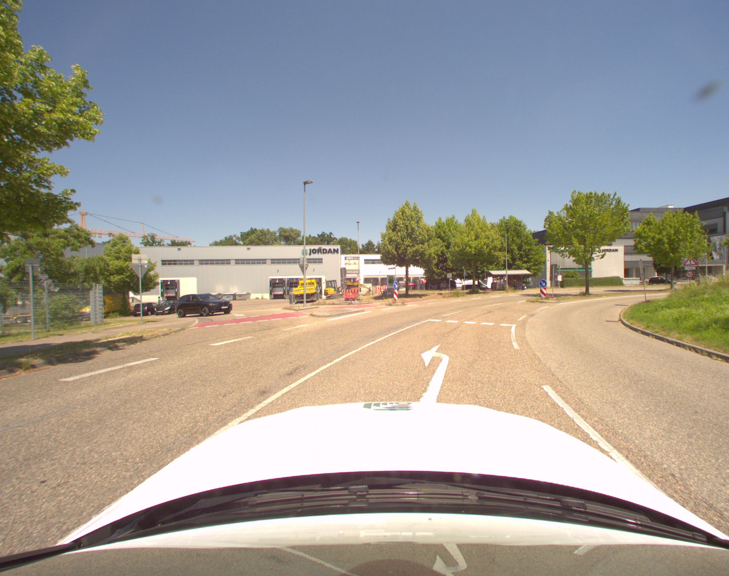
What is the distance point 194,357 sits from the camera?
22.4ft

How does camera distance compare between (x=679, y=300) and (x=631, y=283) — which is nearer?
(x=679, y=300)

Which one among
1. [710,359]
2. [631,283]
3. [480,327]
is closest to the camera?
[710,359]

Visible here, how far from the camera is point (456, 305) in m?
20.6

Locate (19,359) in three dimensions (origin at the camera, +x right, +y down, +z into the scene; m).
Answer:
(-7.08, 1.45, 6.69)

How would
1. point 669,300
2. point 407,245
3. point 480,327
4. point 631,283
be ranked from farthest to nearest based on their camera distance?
point 631,283 > point 407,245 > point 669,300 > point 480,327

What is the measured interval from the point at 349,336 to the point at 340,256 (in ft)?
186

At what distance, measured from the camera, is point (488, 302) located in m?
22.6

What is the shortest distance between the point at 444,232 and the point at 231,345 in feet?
128

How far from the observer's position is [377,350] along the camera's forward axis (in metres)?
7.27

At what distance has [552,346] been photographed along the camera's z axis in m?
7.43

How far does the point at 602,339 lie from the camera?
8147 mm

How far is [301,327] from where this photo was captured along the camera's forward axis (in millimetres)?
11585

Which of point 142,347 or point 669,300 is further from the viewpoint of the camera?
point 669,300

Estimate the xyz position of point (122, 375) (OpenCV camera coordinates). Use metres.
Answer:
(-4.21, 1.52, 5.55)

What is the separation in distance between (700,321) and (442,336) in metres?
7.68

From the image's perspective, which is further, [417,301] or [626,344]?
[417,301]

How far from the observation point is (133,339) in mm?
8927

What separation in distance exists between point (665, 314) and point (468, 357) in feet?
33.5

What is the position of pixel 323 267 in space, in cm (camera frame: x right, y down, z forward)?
(-861, -433, 6520)

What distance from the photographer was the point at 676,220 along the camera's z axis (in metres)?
30.0

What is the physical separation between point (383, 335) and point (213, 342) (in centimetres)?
493

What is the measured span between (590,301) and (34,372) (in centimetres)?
2877
